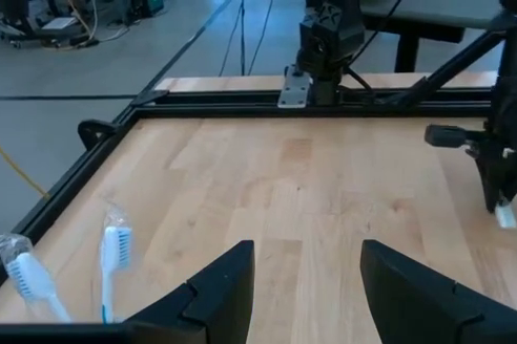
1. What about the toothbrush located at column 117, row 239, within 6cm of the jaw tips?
no
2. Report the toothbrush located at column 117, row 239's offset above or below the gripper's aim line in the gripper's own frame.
down: 4.7cm
